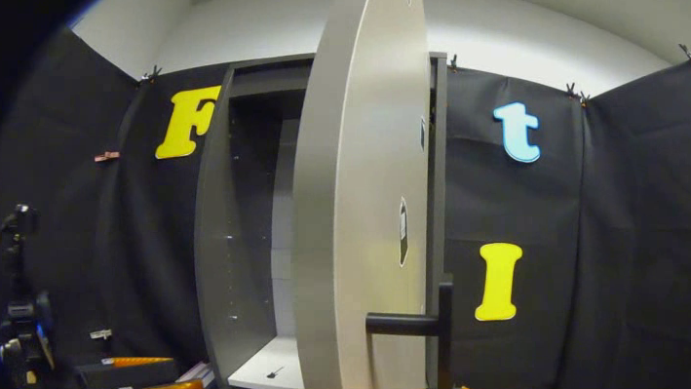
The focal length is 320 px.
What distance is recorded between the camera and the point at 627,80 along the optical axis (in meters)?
0.978

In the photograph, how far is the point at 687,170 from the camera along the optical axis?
466mm

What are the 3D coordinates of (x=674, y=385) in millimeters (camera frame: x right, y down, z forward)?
(832, 551, 308)

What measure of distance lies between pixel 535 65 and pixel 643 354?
1249 mm

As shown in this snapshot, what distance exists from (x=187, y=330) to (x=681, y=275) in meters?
1.472

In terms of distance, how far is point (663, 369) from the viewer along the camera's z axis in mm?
375

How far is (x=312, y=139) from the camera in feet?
0.342

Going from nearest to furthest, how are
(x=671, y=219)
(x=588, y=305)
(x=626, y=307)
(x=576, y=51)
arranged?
(x=671, y=219) → (x=626, y=307) → (x=588, y=305) → (x=576, y=51)

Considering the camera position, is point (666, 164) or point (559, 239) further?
point (559, 239)

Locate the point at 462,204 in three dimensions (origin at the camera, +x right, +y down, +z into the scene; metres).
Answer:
(0.341, 0.028, 0.873)

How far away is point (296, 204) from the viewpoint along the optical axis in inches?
4.01

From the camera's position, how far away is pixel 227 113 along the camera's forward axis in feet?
1.740

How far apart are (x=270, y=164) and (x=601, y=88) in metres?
1.343

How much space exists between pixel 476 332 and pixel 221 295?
0.734m

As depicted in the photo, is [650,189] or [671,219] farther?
[650,189]

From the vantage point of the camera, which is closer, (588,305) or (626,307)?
(626,307)

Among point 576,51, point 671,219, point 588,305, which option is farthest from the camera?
point 576,51

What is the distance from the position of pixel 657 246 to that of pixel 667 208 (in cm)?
13.4

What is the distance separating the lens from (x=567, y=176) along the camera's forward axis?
871mm

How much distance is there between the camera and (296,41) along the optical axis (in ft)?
3.433

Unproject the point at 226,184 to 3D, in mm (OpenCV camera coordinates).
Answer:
(-224, -28, 559)

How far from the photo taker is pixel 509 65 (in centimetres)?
99.1

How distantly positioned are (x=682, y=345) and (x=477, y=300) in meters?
0.660
